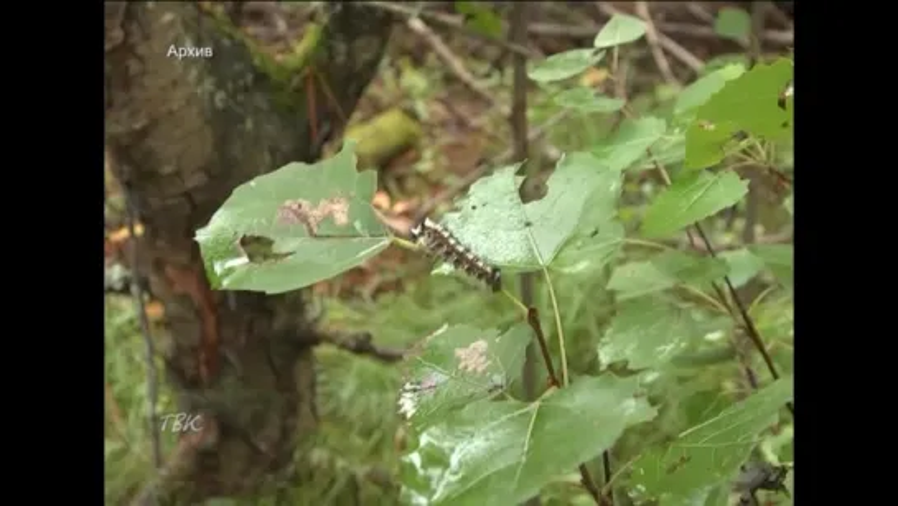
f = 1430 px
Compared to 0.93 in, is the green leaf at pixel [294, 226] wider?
Yes.
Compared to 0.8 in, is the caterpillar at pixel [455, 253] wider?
No.
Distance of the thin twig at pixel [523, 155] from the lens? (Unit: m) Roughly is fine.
Around 1.05 m.
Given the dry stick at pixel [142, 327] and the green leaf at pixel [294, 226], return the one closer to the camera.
The green leaf.
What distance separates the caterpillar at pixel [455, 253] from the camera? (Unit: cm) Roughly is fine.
Around 53 cm.
